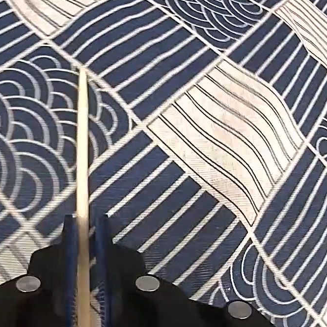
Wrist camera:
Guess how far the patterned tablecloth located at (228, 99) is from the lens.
About 16.7 cm
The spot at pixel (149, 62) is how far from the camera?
About 16.2 cm
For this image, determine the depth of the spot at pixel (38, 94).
About 14.0 cm
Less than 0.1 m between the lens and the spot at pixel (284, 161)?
No
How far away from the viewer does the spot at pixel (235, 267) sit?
About 13.8 cm
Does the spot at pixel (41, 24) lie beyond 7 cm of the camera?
Yes
